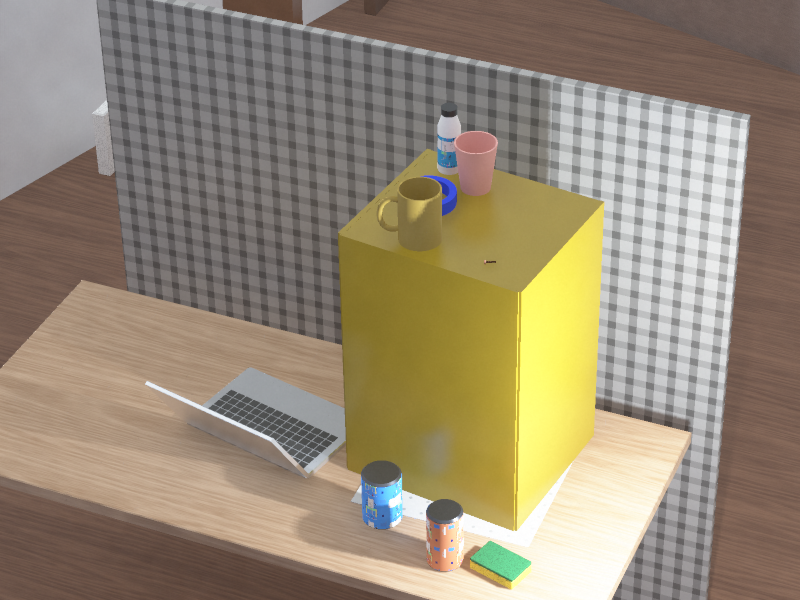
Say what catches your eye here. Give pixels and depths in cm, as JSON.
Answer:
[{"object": "mug", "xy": [416, 213], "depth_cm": 386.9}, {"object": "can", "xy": [381, 494], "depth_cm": 408.5}]

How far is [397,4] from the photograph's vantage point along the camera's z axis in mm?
7219

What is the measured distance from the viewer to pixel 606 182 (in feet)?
14.245

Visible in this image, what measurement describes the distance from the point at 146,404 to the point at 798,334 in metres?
2.021

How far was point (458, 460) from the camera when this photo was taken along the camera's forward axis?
13.472 ft

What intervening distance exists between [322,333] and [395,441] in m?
0.740

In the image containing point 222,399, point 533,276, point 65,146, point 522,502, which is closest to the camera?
point 533,276

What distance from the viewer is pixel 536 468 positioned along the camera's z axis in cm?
412.4

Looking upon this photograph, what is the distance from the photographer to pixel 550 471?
4195mm

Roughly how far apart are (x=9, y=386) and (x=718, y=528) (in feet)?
5.561

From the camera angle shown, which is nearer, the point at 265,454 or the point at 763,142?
the point at 265,454

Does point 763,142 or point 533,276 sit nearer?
point 533,276

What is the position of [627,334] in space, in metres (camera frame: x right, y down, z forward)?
(0.456, 0.069, 4.529)

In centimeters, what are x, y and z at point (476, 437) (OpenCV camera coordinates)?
(13.7, 24.7, 405.0)

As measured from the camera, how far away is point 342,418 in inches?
172.67

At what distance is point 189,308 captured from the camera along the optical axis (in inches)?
185.26

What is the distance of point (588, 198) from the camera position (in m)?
4.040

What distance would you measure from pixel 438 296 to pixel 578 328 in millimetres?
325
